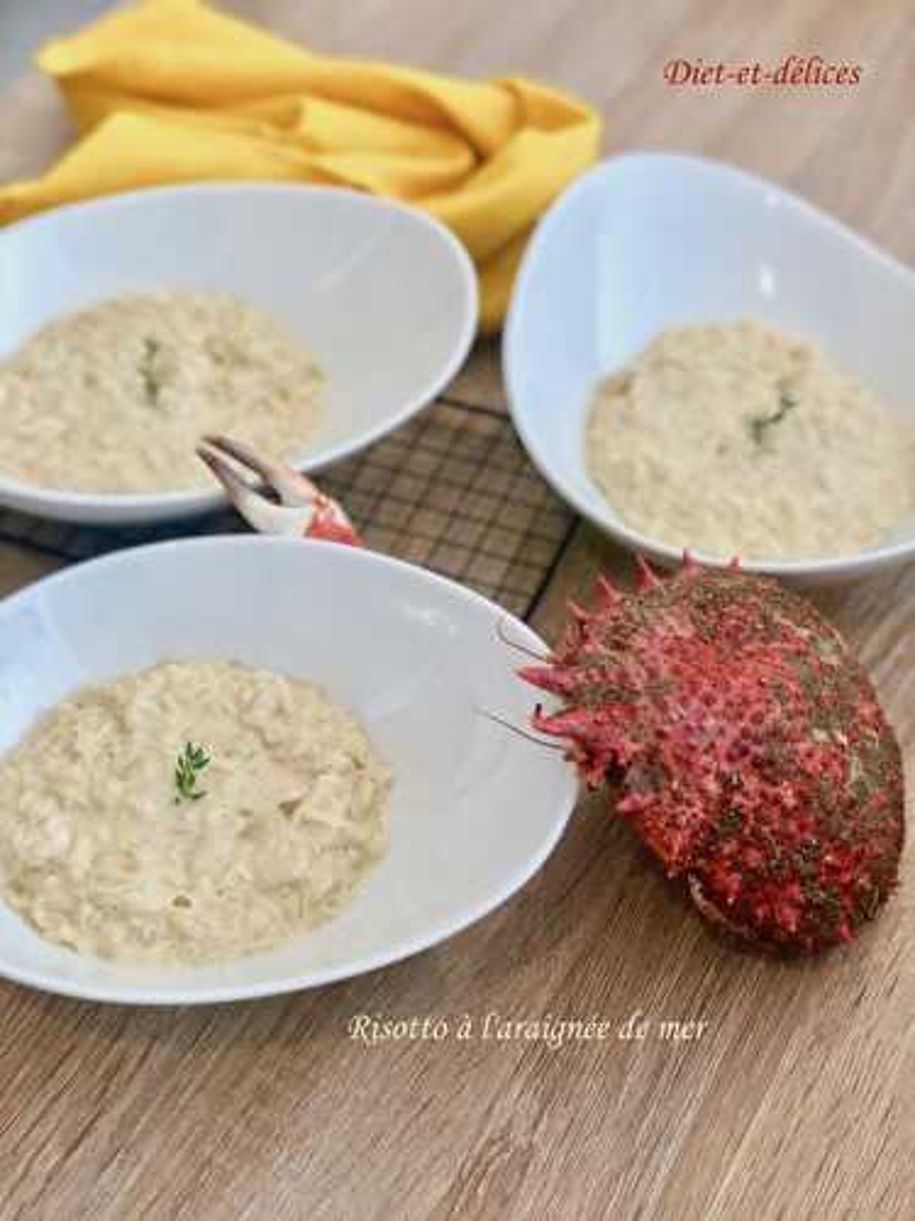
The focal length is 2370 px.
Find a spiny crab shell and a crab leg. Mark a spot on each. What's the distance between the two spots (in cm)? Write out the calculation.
Spiny crab shell: at (738, 748), depth ≈ 84.0 cm
Crab leg: at (286, 494), depth ≈ 96.3 cm
Gap across the image ≈ 19.4 cm
Depth gap = 96.3 - 84.0 = 12.3 cm
Total distance = sqrt(gap across the image^2 + depth gap^2) = sqrt(19.4^2 + 12.3^2) = 23.0 cm
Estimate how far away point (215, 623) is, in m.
0.96
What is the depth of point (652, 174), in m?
1.17
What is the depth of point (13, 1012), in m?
0.89
